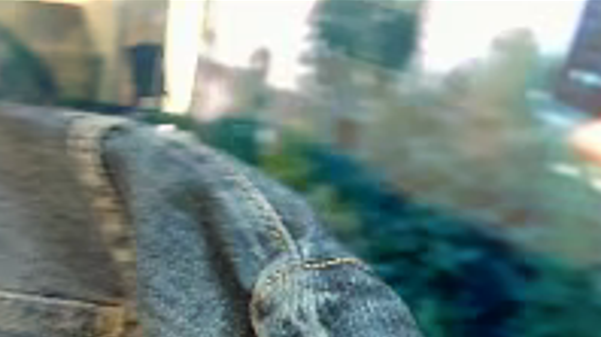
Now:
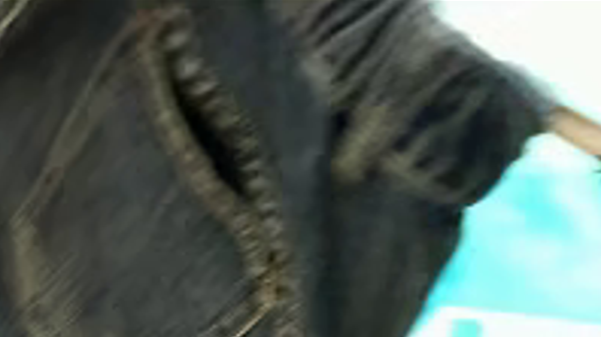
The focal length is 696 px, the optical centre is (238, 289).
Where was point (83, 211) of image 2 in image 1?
out of view
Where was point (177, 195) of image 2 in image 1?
out of view
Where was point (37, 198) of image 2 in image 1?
out of view
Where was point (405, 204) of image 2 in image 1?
out of view
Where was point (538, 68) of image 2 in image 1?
out of view
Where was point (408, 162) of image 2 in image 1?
out of view
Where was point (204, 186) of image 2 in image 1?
out of view
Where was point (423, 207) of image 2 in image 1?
out of view
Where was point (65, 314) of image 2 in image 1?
out of view
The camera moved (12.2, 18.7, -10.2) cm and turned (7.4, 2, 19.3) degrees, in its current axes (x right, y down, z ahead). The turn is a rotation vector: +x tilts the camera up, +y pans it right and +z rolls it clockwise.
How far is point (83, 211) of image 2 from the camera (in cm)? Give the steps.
In image 1: out of view, so can't triangulate
Depth by eye ≈ 31.0 cm
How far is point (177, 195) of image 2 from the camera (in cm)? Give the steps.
In image 1: out of view, so can't triangulate
Depth by eye ≈ 27.1 cm
